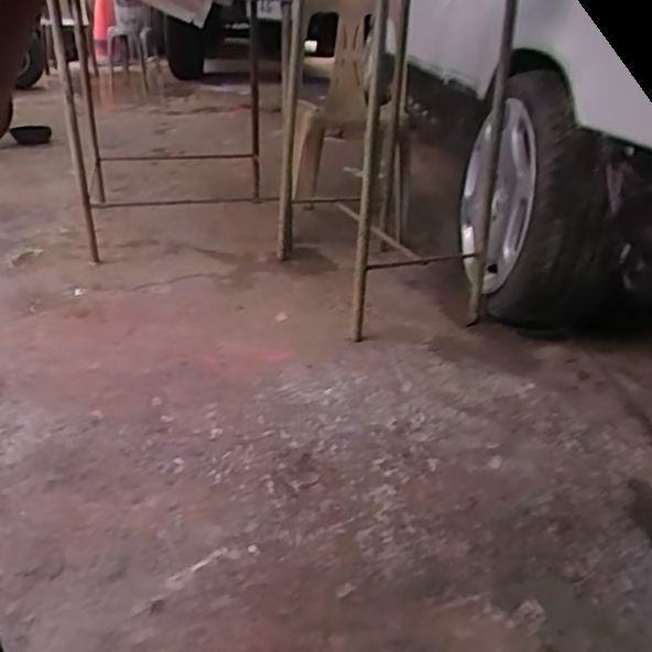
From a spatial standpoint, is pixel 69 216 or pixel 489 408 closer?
pixel 489 408

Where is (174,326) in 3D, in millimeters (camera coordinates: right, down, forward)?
(-392, 1, 1632)

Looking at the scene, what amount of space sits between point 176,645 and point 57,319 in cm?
100.2

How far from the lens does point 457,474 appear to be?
114.8cm

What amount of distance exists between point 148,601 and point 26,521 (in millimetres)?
261

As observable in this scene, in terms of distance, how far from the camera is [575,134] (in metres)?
1.257

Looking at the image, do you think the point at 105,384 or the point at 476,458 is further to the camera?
the point at 105,384

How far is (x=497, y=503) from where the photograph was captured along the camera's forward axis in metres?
1.085

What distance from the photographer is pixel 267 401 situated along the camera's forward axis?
50.68 inches

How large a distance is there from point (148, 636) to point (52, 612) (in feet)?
0.452

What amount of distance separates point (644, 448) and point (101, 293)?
1373 millimetres

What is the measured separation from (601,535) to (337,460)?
1.499ft

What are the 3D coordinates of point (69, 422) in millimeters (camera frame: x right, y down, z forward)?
(-498, 187, 1225)

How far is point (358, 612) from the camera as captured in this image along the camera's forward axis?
86.2 centimetres

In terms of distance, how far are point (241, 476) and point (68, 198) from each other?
1552mm

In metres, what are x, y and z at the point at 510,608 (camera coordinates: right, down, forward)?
(0.262, 0.401, 0.895)

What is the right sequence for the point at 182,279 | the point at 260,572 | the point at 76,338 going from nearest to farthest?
the point at 260,572, the point at 76,338, the point at 182,279

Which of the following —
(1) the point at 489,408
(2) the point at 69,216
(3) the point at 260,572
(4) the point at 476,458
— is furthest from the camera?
(2) the point at 69,216

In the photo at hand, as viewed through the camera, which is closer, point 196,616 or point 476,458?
point 196,616

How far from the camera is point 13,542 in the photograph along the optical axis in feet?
3.060

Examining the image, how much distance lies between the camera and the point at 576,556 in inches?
39.54

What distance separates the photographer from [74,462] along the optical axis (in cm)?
111.7

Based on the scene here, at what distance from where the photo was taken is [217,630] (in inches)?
32.67
